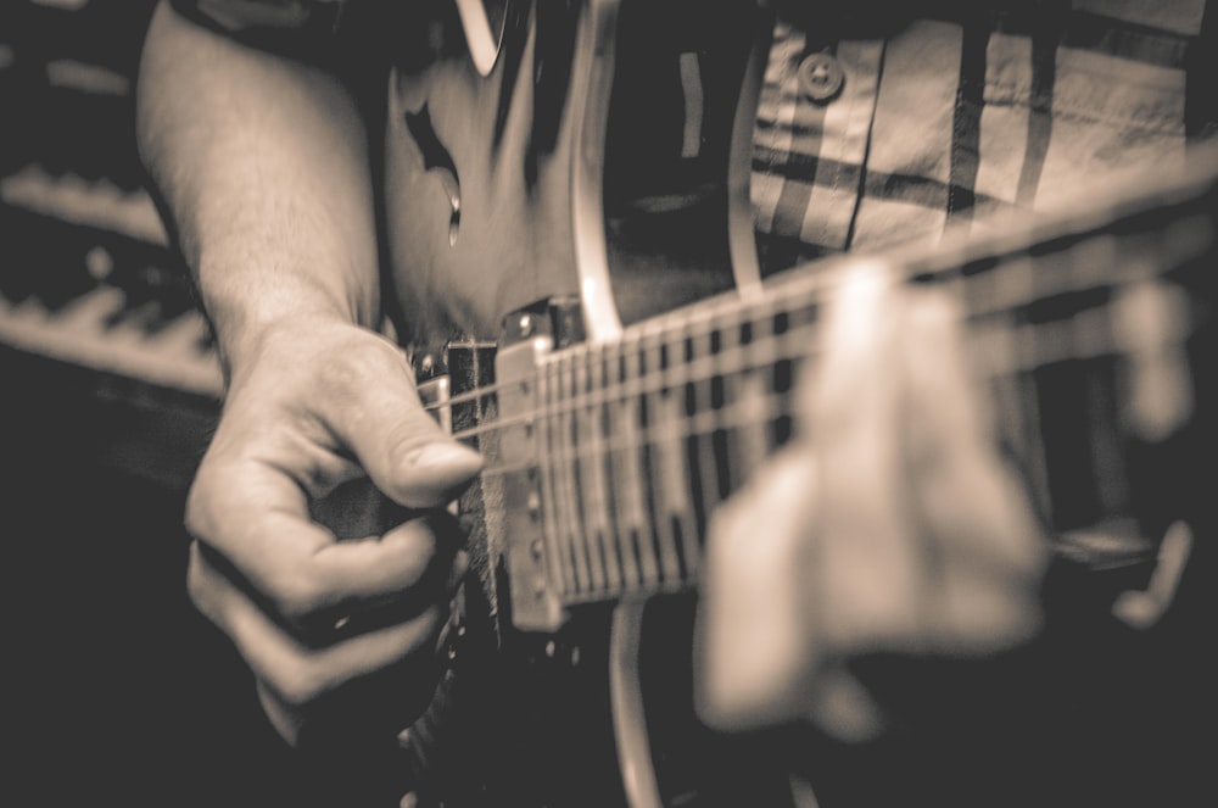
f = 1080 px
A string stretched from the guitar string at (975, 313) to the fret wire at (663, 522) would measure 8.3 cm.
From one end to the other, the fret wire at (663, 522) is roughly 5.6 cm.
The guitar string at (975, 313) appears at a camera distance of 19.0 cm.
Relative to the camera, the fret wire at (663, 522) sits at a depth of 24.0 cm.
